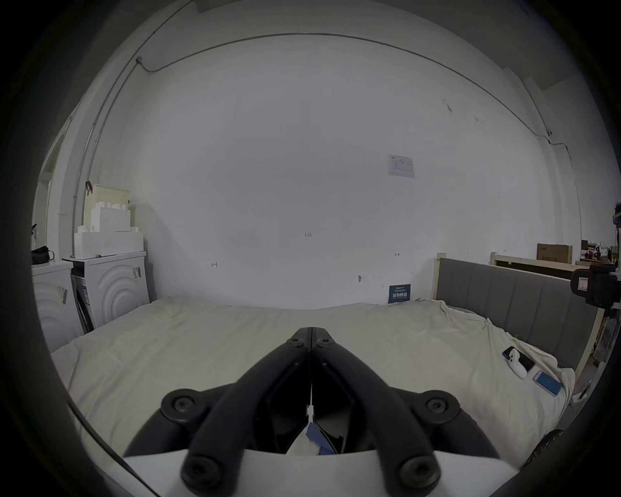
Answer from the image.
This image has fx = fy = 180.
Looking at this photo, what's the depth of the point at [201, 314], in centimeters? Roughly 87.6cm from the viewpoint.
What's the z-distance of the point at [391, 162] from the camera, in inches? That's 44.3in.
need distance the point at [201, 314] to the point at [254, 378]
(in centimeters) It's about 105.7cm.
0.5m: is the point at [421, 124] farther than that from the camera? Yes.
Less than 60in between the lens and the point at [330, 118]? Yes.
